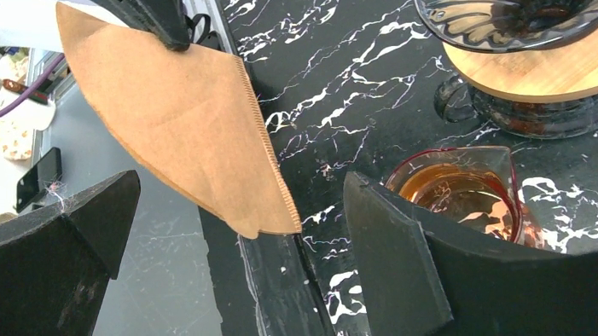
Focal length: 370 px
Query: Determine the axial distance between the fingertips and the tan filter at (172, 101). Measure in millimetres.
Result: around 38 millimeters
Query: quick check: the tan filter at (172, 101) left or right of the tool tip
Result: left
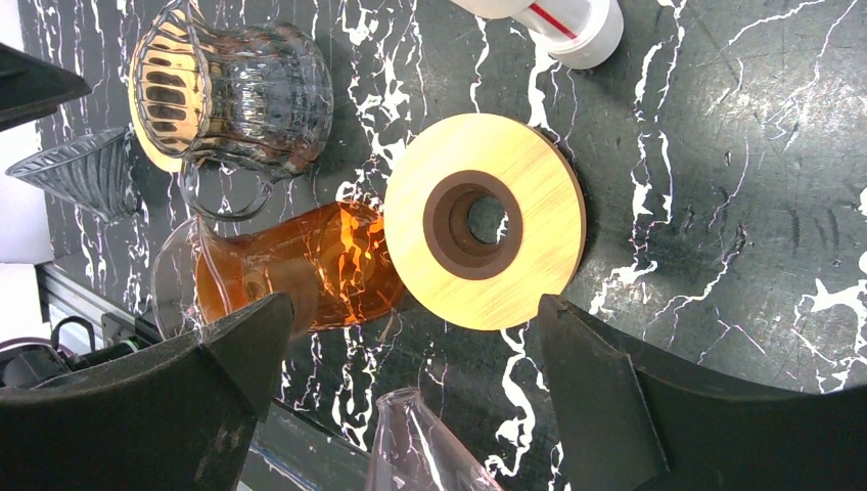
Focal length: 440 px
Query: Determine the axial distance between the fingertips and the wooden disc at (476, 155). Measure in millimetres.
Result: around 107 millimeters
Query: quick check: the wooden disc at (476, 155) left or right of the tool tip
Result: right
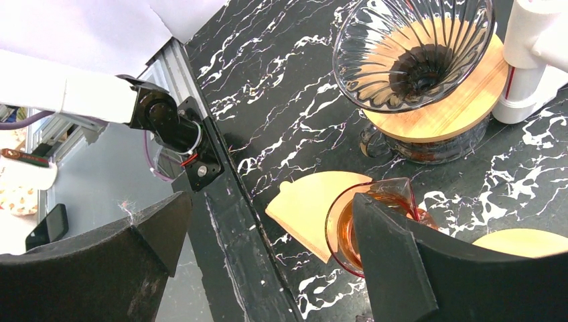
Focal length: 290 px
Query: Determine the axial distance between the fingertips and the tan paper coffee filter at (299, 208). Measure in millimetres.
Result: around 124 millimeters
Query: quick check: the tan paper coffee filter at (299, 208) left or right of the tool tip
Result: right
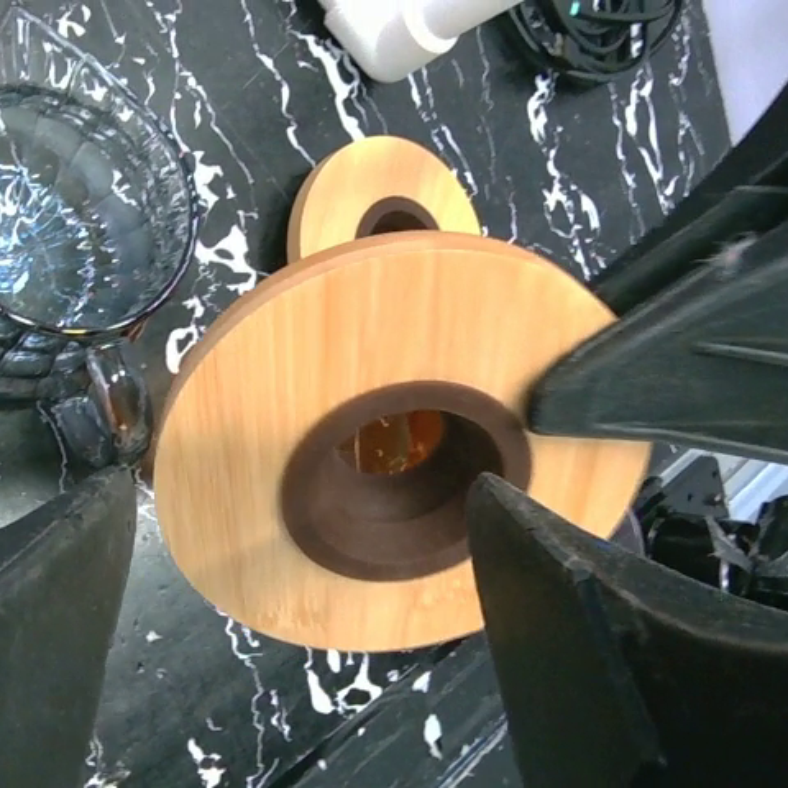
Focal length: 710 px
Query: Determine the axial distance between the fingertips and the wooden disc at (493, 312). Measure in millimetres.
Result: around 24 millimeters
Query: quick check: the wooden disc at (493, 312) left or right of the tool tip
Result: right
